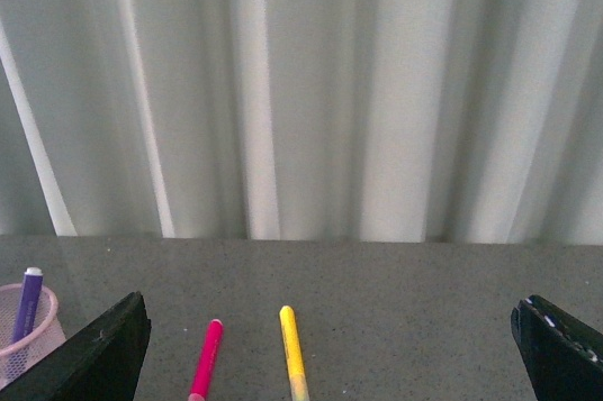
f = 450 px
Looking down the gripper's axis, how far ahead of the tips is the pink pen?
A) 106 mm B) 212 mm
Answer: B
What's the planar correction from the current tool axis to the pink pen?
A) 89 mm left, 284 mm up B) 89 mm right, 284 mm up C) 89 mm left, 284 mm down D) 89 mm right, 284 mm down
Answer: C
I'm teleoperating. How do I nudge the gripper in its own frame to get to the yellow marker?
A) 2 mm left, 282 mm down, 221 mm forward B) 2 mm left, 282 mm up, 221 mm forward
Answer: A
